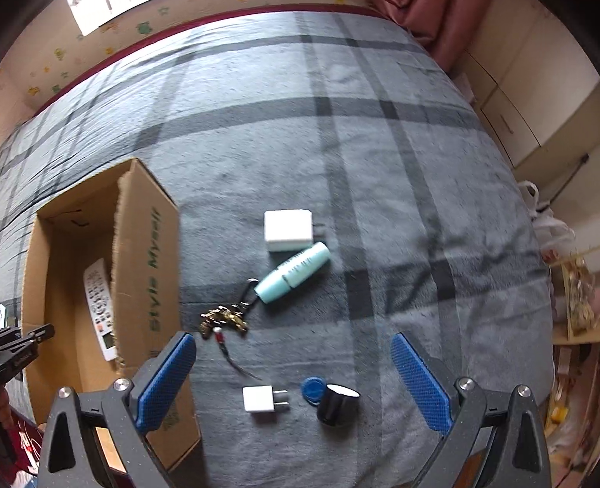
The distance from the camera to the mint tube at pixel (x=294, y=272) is 241 mm.
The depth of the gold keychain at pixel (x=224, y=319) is 241 mm.
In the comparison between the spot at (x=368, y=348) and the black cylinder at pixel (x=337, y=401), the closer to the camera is the black cylinder at pixel (x=337, y=401).
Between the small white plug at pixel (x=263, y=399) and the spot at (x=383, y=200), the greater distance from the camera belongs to the spot at (x=383, y=200).
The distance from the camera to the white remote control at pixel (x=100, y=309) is 219 mm.
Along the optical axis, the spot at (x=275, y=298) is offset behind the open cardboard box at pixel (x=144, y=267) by 54 mm.
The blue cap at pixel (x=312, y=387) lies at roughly 215 mm from the camera.
